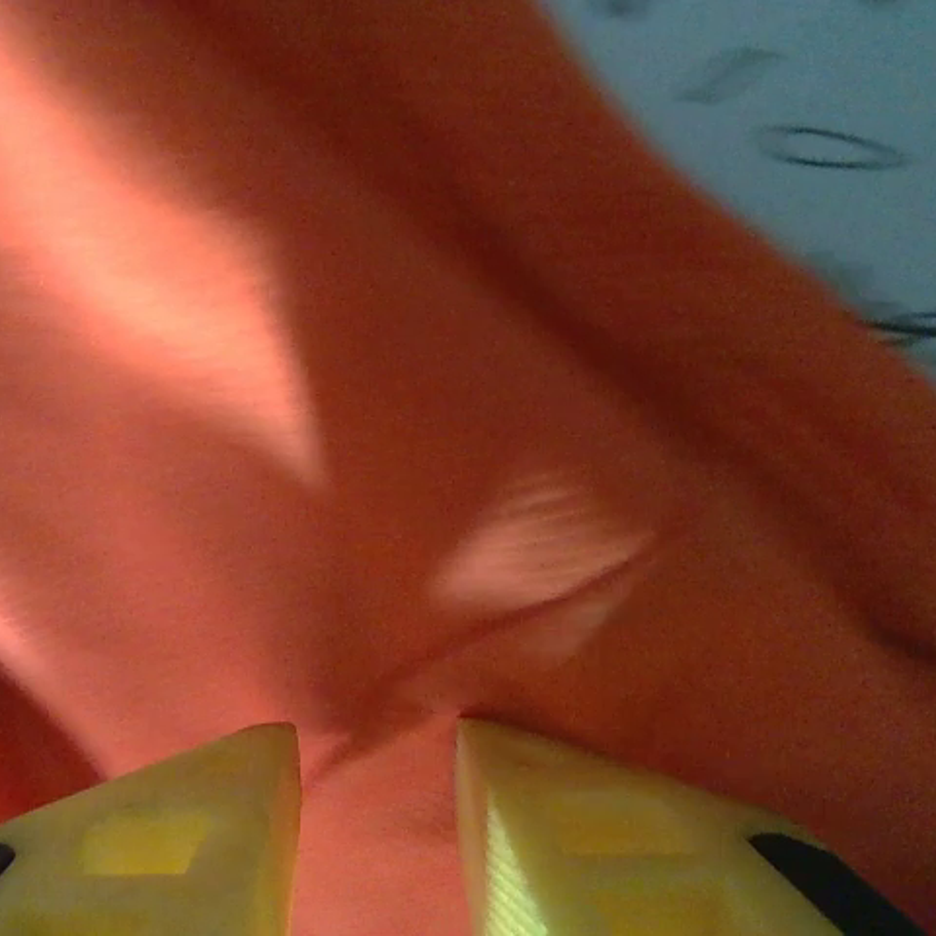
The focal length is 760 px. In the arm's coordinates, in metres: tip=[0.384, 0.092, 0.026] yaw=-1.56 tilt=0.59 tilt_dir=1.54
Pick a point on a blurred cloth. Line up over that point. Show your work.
Blurred cloth: at (324, 488)
Where the gripper would land: (410, 719)
Offset right in the picture ≈ -0.013 m
Offset up in the picture ≈ 0.030 m
Picture right, in the arm's axes = (cos(yaw), sin(yaw)) = (cos(-1.56), sin(-1.56)) = (0.011, -1.000)
Picture up, in the arm's axes = (-sin(yaw), cos(yaw)) = (1.000, 0.011)
Move = offset right × picture right + offset up × picture up = -0.013 × (0.011, -1.000) + 0.030 × (1.000, 0.011) = (0.030, 0.013) m
New position = tip + move = (0.384, 0.092) + (0.030, 0.013) = (0.414, 0.105) m
Distance to move = √(0.030² + 0.013²) = 0.033 m
Already lined up (within 0.02 m)? 0.033 ≥ 0.02, so no
